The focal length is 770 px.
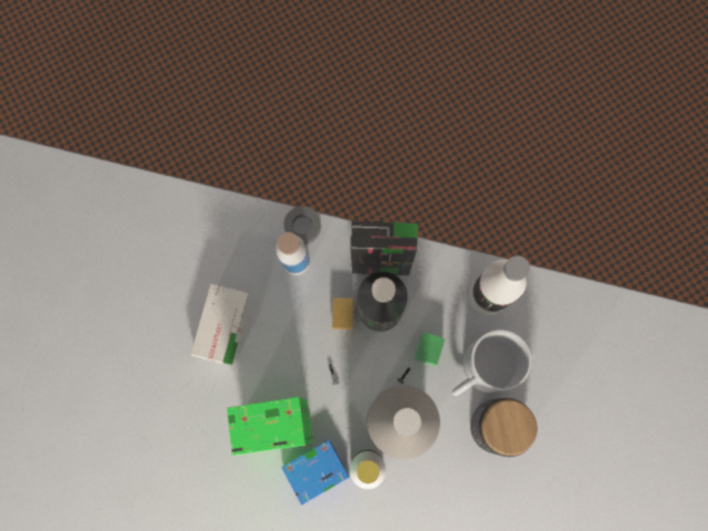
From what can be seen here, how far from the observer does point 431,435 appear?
35.91 inches

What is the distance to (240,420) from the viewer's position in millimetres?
1002

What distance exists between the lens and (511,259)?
0.969 m

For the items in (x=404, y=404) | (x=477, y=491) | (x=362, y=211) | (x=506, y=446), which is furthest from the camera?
(x=362, y=211)

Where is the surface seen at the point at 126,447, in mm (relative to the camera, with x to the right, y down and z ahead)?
(-341, 273, 1156)

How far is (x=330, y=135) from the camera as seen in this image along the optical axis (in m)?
2.225

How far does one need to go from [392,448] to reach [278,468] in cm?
30.0

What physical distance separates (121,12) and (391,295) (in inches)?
66.98

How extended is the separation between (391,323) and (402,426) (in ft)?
0.874

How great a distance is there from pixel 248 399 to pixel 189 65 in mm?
1398

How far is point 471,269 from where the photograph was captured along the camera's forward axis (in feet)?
3.944

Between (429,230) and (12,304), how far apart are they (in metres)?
1.230

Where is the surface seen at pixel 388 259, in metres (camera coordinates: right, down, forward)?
(0.049, -0.009, 1.083)

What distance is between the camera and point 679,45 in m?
2.266

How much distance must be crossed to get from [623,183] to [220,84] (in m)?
1.194

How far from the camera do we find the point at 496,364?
3.835 feet

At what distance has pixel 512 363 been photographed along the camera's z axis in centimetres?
116.9

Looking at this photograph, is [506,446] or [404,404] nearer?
[404,404]

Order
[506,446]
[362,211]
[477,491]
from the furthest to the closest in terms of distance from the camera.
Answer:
1. [362,211]
2. [477,491]
3. [506,446]

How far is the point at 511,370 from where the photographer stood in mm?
1167

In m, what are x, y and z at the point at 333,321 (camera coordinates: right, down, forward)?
(-0.031, 0.084, 1.163)

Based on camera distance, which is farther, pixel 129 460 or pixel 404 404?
pixel 129 460
